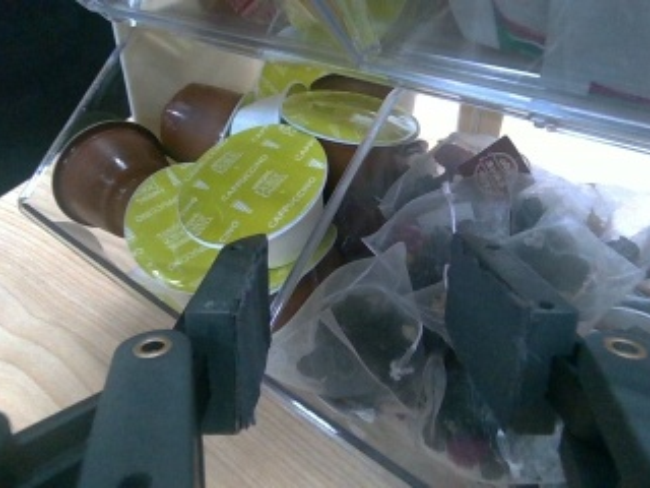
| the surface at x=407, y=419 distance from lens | 12 cm. |
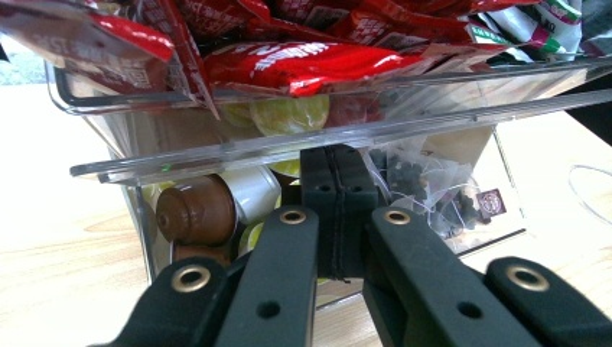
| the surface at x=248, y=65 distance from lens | 6 cm. |
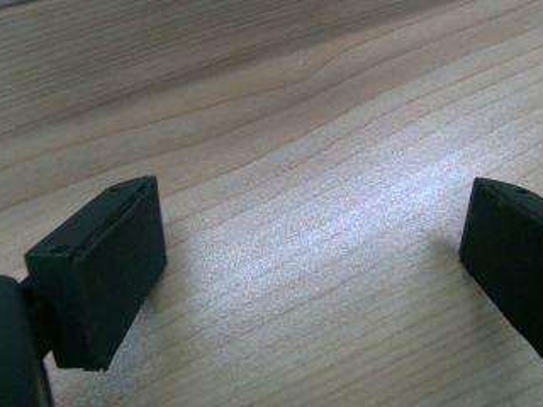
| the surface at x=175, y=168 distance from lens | 11 cm. |
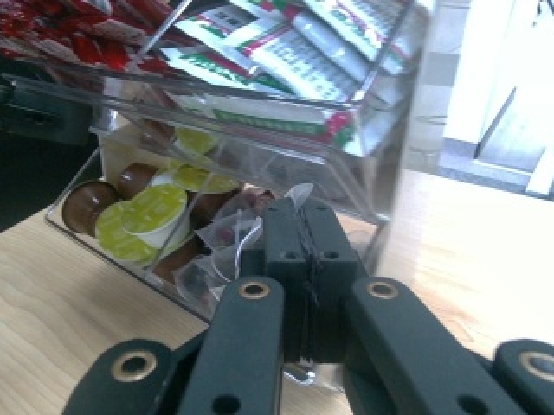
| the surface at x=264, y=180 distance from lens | 23 cm. |
